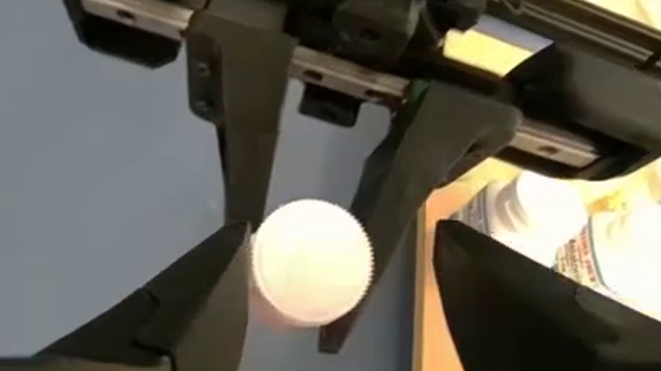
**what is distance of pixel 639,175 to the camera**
~42.4 centimeters

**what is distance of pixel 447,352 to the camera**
~29.8 centimeters

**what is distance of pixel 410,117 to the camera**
~14.8 centimeters

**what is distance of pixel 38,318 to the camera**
~27.7 centimeters

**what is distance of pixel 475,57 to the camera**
~46.6 centimeters

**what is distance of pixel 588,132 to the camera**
~16.3 centimeters

